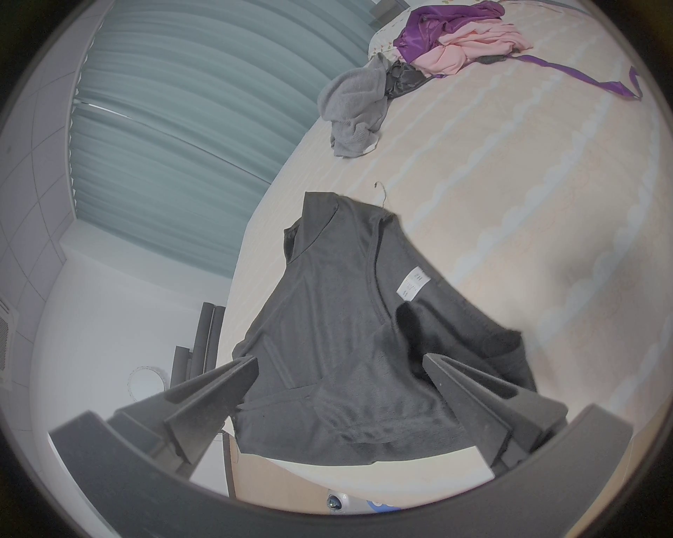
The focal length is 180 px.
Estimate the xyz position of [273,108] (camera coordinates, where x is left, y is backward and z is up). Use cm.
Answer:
(46.8, -103.0, 119.4)

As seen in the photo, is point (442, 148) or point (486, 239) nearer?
point (486, 239)

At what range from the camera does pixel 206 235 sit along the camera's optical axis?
6.082ft

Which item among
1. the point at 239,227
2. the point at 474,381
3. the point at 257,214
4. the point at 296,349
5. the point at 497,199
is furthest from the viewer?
the point at 239,227

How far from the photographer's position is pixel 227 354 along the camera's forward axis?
2.097 feet

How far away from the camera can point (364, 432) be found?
0.443 feet

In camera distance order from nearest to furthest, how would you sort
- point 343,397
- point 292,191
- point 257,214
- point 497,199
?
point 497,199
point 343,397
point 292,191
point 257,214

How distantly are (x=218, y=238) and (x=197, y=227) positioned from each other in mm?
274

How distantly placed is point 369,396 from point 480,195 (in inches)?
8.39

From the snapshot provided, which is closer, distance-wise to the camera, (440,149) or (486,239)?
(486,239)

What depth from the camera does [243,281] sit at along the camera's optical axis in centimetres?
75.9

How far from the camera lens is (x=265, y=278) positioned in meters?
0.515

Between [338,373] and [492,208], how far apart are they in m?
0.221

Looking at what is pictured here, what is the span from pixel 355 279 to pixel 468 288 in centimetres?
12.8

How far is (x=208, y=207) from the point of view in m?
1.584

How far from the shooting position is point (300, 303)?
11.98 inches

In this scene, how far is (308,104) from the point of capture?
3.440 ft

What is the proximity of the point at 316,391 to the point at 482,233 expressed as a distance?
245mm

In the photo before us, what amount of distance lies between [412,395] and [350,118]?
41.6 centimetres

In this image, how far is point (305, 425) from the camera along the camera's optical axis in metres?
0.194

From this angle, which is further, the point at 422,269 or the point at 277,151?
the point at 277,151

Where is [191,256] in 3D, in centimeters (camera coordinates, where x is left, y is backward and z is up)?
(197.1, -206.5, 17.2)

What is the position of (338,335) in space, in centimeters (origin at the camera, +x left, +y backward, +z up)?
(-0.2, -21.5, -8.0)
